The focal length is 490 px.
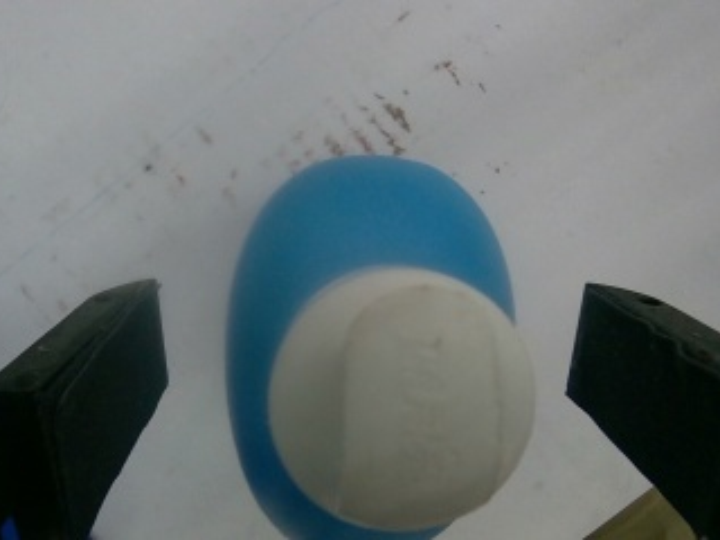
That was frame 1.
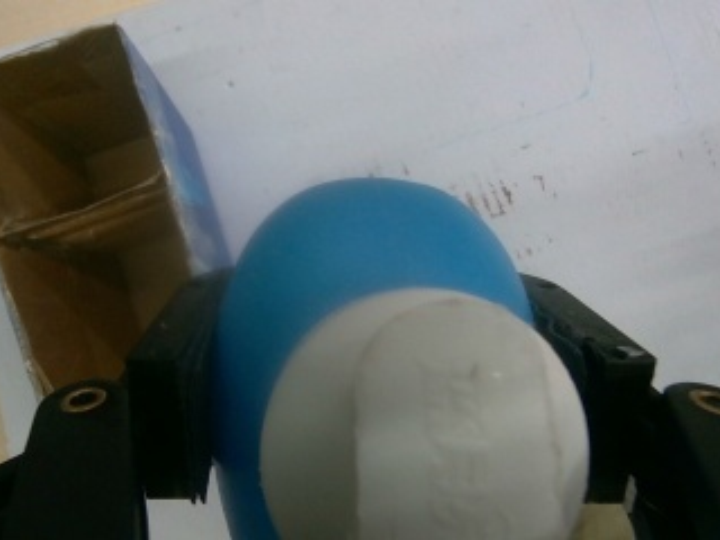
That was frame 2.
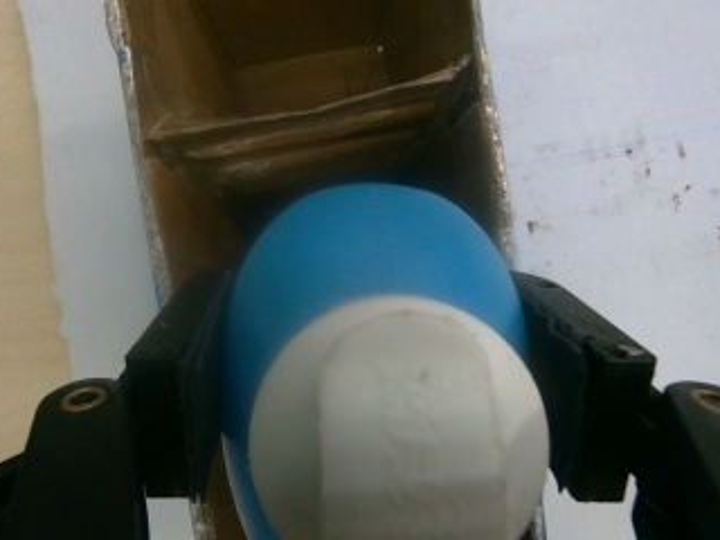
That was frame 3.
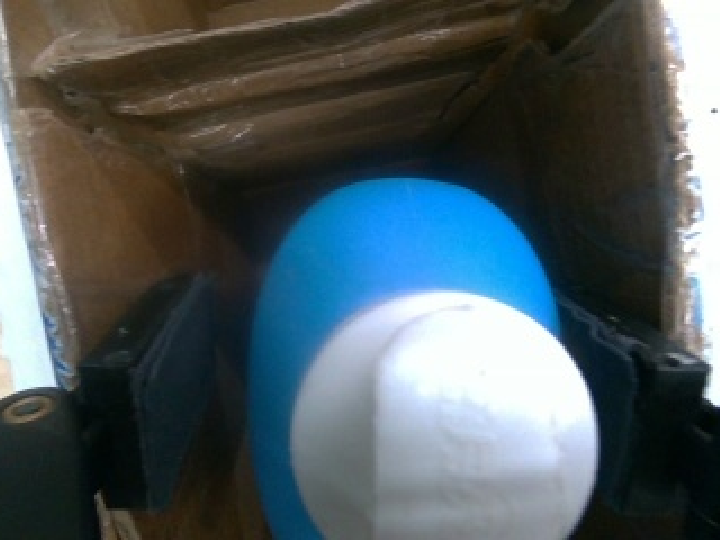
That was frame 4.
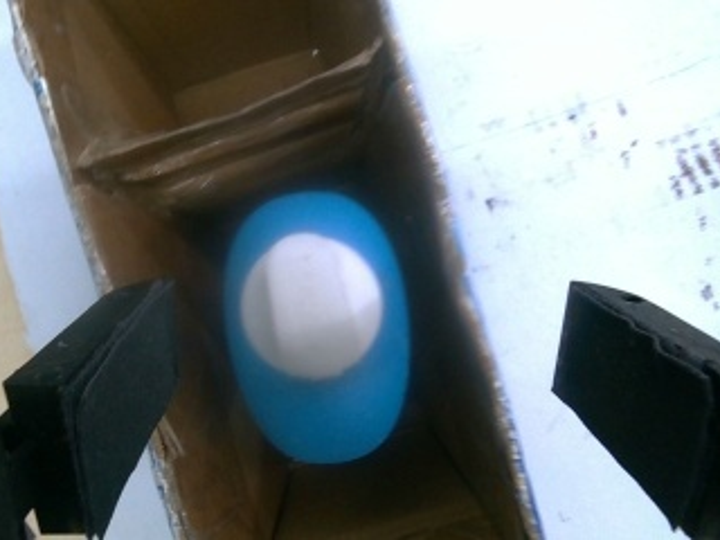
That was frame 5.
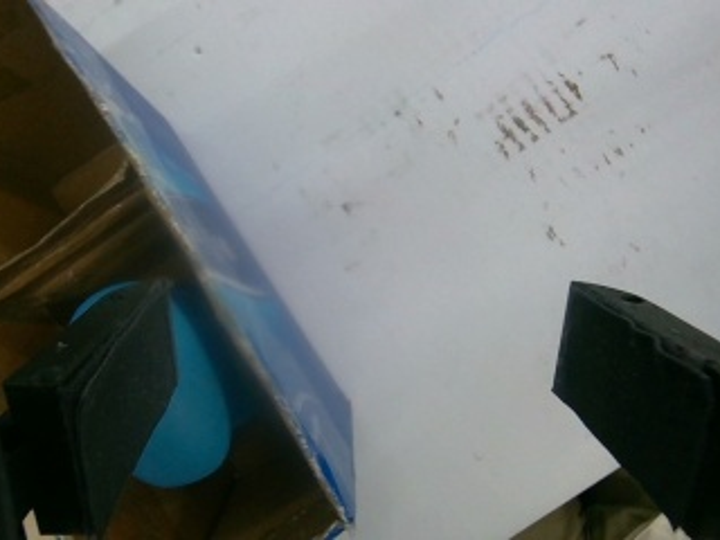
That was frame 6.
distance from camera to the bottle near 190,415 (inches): 7
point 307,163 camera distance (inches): 14
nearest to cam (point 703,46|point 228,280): point 228,280
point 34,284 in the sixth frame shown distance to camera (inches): 9
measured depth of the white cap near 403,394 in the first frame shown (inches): 2
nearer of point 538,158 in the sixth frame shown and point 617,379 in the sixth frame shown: point 617,379 in the sixth frame shown
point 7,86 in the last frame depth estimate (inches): 9
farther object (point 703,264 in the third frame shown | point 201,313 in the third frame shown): point 703,264 in the third frame shown
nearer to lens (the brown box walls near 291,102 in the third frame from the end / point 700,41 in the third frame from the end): brown box walls near 291,102 in the third frame from the end
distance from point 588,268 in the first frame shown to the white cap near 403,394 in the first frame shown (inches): 9
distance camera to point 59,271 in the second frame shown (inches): 12
